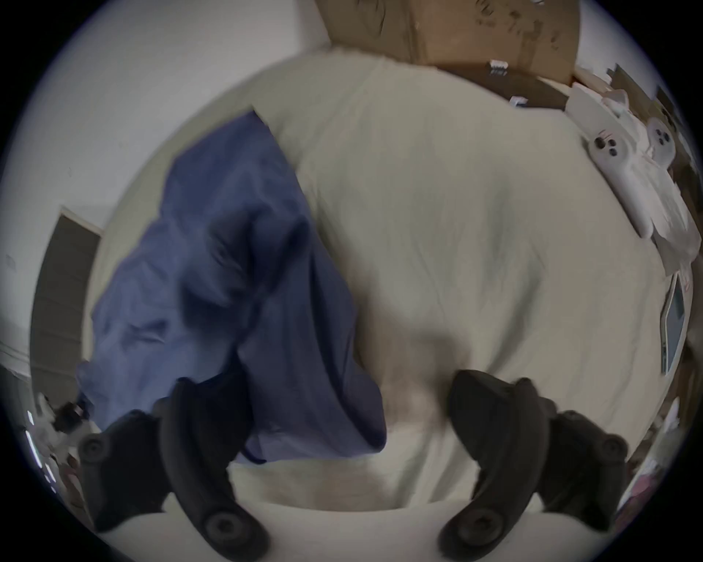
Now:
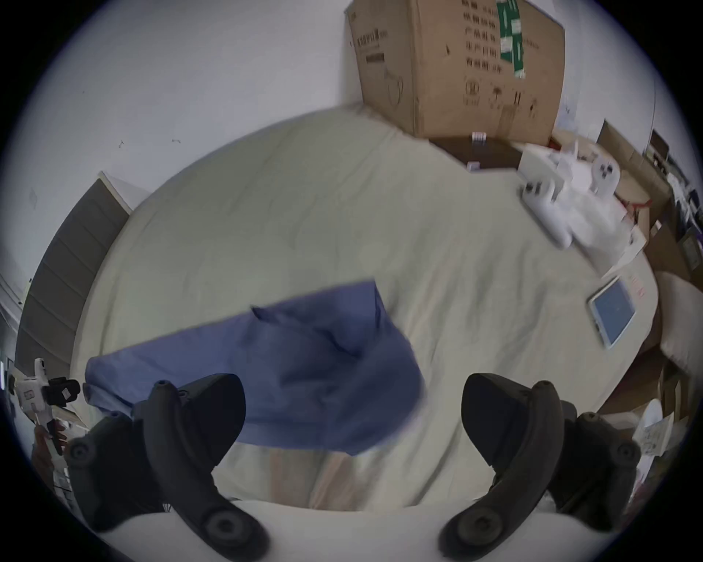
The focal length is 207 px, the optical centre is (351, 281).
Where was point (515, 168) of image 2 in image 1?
[562, 110]
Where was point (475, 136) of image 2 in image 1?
[494, 65]
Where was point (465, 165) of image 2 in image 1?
[505, 98]
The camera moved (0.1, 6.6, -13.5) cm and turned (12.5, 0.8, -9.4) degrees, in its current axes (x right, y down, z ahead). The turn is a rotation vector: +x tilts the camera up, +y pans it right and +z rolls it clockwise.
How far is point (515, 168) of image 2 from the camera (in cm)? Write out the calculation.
In image 1: (562, 110)
Lens distortion: too large to triangulate
Depth ≈ 30.3 cm
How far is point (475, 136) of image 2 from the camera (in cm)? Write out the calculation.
In image 1: (494, 65)
Lens distortion: too large to triangulate
Depth ≈ 38.9 cm
